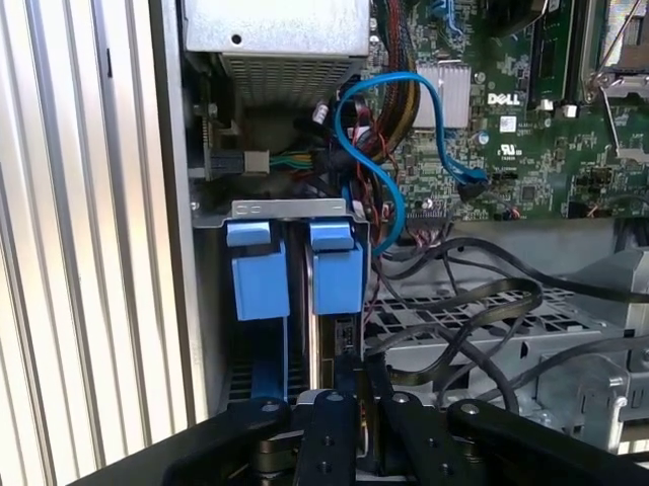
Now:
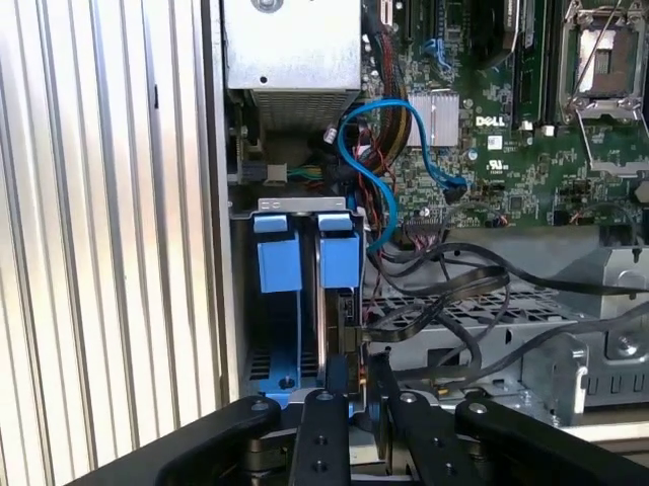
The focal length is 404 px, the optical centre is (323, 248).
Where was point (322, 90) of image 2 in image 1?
[318, 56]
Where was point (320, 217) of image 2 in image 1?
[313, 225]
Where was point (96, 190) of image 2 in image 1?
[39, 177]
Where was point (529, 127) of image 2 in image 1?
[549, 106]
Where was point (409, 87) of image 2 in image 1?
[414, 57]
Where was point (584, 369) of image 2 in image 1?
[623, 399]
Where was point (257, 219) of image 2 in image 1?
[230, 228]
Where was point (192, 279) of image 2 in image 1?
[159, 281]
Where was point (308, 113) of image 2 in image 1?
[296, 87]
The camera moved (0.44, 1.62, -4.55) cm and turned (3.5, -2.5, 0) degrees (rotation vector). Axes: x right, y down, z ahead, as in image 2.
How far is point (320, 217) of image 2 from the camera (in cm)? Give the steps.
In image 1: (313, 225)
Lens distortion: small
With the camera's turn undone = (313, 225) rotated by (-3.5, 2.5, 0) degrees = (331, 250)
Shift in y = 250 - 217 = 33 px
Pixels from centre = 250 - 248 = 2 px
Depth = (focal length * move down - pixels from centre * move ahead) / shift = (404 * 1.62 - 2 * (-4.55)) / 33 = (654.48 - (-9.1)) / 33 = 663.58 / 33 = 20.1 cm
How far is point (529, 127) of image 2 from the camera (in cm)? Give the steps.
In image 1: (549, 106)
Lens distortion: small
With the camera's turn undone = (549, 106) rotated by (-3.5, 2.5, 0) degrees = (568, 130)
Shift in x = 568 - 529 = 39 px
Pixels from centre = 568 - 323 = 245 px
Depth = (focal length * move right - pixels from centre * move ahead) / shift = (404 * 0.44 - 245 * (-4.55)) / 39 = (177.76 - (-1114.75)) / 39 = 1292.51 / 39 = 33.1 cm
